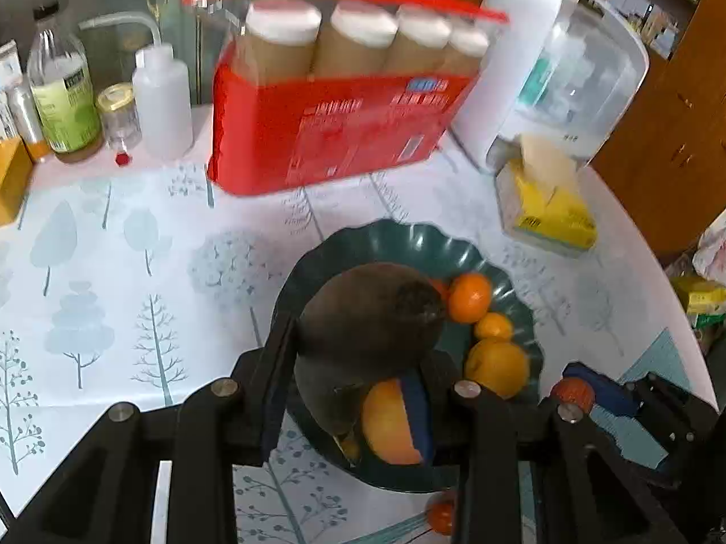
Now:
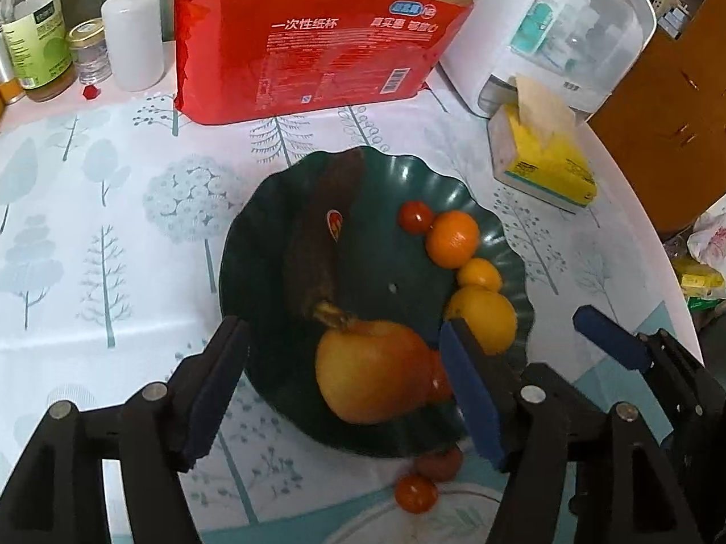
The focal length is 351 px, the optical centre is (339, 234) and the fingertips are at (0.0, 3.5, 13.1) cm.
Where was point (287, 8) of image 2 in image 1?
[316, 95]
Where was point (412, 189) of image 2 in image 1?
[429, 254]
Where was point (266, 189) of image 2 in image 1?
[304, 264]
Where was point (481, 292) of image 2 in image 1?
[496, 343]
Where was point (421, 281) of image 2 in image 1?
[443, 336]
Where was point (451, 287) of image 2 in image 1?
[470, 340]
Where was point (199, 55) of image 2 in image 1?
[236, 137]
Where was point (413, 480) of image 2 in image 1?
[444, 507]
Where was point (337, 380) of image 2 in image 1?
[382, 429]
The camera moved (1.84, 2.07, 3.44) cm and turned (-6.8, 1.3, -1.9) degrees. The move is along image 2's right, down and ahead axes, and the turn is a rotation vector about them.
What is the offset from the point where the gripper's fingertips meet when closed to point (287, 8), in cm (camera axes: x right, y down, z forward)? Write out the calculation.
In image 1: (316, 95)
Lens distortion: too large to triangulate
Depth by eye ≈ 20.7 cm
Right of the camera ≈ -3.7 cm
Down from the camera ≈ -15.9 cm
From the fingertips = (right, down, depth) - fingertips = (-3.7, -15.9, 20.7) - (0.0, 3.5, 13.1) = (-3.7, -19.4, 7.6) cm
Would the fingertips close on that exact spot? no
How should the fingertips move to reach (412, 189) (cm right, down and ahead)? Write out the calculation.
In image 1: (429, 254)
Lens distortion: small
Corrected for the turn = (429, 254) rotated by (6.8, -1.3, 1.9) degrees = (421, 215)
Shift in y = 215 - 189 = 26 px
Pixels from centre = 215 - 234 = -19 px
Depth = (focal length · move down - pixels from centre · move ahead) / shift = (351 · 2.07 - (-19) · 3.44) / 26 = (726.57 - (-65.36)) / 26 = 791.93 / 26 = 30.5 cm
Right of the camera ≈ 6.5 cm
Down from the camera ≈ -4.0 cm
From the fingertips = (right, down, depth) - fingertips = (6.5, -4.0, 30.5) - (0.0, 3.5, 13.1) = (6.5, -7.5, 17.4) cm
Would the fingertips close on that exact spot? no
